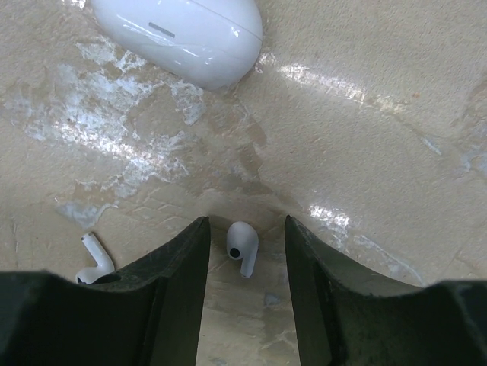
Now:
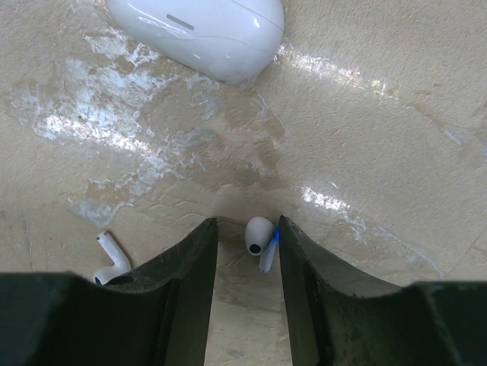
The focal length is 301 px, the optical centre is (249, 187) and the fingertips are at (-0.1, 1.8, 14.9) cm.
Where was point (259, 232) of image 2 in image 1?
[240, 237]
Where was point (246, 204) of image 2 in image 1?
[228, 209]
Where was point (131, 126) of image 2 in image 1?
[117, 129]
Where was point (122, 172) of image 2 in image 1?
[108, 174]
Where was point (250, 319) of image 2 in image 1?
[232, 325]
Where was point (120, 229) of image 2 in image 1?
[105, 231]
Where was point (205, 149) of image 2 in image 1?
[189, 154]
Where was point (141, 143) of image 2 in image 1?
[127, 146]
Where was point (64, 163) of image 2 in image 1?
[52, 164]
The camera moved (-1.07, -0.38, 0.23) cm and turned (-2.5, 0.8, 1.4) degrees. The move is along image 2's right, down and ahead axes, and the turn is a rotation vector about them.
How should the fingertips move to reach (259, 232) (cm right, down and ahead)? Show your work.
Same point in image 1: (240, 237)
Lens distortion: small
With the camera's turn undone = (240, 237) rotated by (2.5, -0.8, -1.4) degrees = (237, 224)
Parallax in x = 237 − 259 = -22 px
Pixels from centre = 237 − 249 = -12 px
Depth = (focal length × move right − pixels from centre × move ahead) ÷ parallax = (301 × (-1.07) − (-12) × 0.23) ÷ (-22) = (-322.07 − (-2.76)) ÷ (-22) = -319.31 ÷ (-22) = 14.5 cm
Right of the camera = (x − centre x) × depth ÷ focal length = (259 − 249) × 14.5 ÷ 301 = 0.5 cm
Down from the camera = (y − centre y) × depth ÷ focal length = (232 − 187) × 14.5 ÷ 301 = 2.2 cm
From the fingertips = (right, down, depth) − fingertips = (0.5, 2.2, 14.5) − (-0.1, 1.8, 14.9) = (0.6, 0.4, -0.4) cm
Between the fingers? yes
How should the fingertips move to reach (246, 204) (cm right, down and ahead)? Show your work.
Same point in image 1: (228, 209)
Lens distortion: small
With the camera's turn undone = (228, 209) rotated by (2.5, -0.8, -1.4) degrees = (224, 196)
Parallax in x = 224 − 246 = -22 px
Pixels from centre = 224 − 249 = -25 px
Depth = (focal length × move right − pixels from centre × move ahead) ÷ parallax = (301 × (-1.07) − (-25) × 0.23) ÷ (-22) = (-322.07 − (-5.75)) ÷ (-22) = -316.32 ÷ (-22) = 14.4 cm
Right of the camera = (x − centre x) × depth ÷ focal length = (246 − 249) × 14.4 ÷ 301 = -0.1 cm
Down from the camera = (y − centre y) × depth ÷ focal length = (204 − 187) × 14.4 ÷ 301 = 0.8 cm
From the fingertips = (right, down, depth) − fingertips = (-0.1, 0.8, 14.4) − (-0.1, 1.8, 14.9) = (0.0, -1.0, -0.5) cm
Between the fingers? maybe
